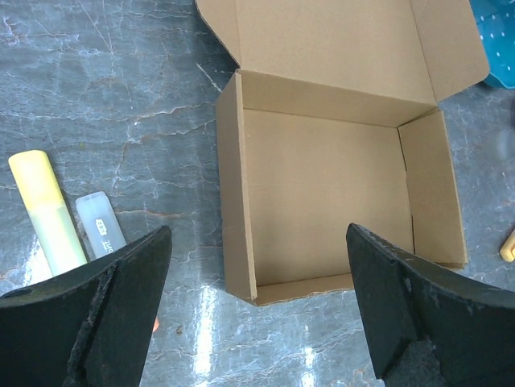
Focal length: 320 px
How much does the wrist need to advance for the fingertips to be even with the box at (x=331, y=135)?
approximately 20.8 cm

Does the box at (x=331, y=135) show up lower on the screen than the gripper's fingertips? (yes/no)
no

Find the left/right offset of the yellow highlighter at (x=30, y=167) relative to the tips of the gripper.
16.3 cm left

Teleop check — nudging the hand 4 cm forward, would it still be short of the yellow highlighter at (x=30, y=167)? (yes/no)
yes

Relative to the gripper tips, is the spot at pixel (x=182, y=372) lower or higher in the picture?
lower

